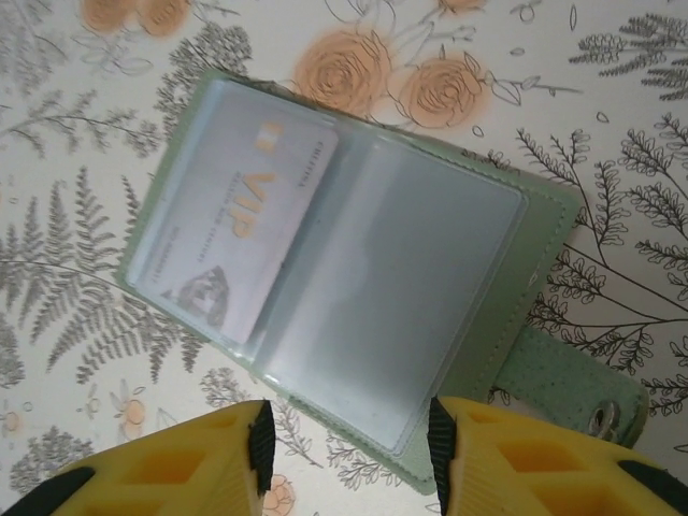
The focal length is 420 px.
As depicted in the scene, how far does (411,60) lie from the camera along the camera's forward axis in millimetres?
155

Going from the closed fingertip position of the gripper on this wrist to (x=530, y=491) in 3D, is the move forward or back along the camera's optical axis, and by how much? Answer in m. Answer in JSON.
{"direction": "back", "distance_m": 0.037}

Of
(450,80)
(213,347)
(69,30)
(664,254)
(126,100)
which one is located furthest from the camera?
(69,30)

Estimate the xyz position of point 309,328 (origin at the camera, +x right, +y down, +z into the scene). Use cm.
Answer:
(-1.4, 2.5, 15.0)

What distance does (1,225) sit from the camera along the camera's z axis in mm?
228

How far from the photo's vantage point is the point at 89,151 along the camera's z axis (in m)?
0.210

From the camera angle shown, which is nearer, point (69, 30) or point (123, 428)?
point (123, 428)

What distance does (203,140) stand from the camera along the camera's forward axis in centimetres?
17.3

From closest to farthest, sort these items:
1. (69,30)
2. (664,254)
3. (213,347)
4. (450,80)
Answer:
(664,254)
(450,80)
(213,347)
(69,30)

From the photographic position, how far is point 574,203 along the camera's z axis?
13.1cm

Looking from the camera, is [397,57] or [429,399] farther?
[397,57]

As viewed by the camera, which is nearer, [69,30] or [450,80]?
[450,80]

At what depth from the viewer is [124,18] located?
211 mm

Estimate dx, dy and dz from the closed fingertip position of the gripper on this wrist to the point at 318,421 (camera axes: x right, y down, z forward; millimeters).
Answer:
(-12, 24, 60)

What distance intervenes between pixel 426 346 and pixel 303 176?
0.075 metres

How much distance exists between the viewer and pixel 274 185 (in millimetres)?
159

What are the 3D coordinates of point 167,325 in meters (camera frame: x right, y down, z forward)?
(-0.078, 0.029, 0.182)

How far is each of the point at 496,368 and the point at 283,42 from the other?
15.2 cm

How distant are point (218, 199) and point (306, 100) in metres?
0.053

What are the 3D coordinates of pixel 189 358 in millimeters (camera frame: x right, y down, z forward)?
(-66, 42, 175)

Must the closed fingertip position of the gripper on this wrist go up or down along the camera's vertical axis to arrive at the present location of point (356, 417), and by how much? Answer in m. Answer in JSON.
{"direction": "down", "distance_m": 0.019}

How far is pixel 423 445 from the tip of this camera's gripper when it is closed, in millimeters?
55

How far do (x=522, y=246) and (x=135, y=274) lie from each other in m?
0.152

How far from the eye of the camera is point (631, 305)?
0.403 ft

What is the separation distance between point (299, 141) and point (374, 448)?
4.48 inches

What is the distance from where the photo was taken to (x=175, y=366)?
0.581 feet
